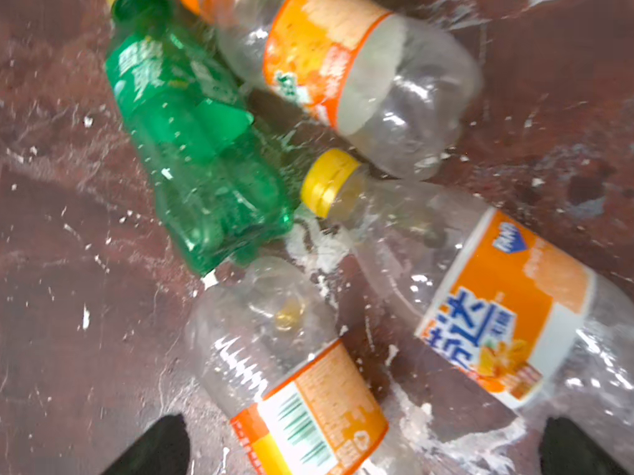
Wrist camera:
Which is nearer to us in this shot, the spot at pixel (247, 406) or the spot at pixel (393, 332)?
spot at pixel (247, 406)
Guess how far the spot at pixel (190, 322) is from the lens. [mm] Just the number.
189
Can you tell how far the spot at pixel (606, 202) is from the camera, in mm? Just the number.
189
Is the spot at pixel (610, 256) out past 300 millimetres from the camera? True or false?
false
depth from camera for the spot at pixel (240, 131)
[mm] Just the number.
206
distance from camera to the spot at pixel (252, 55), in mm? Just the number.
189
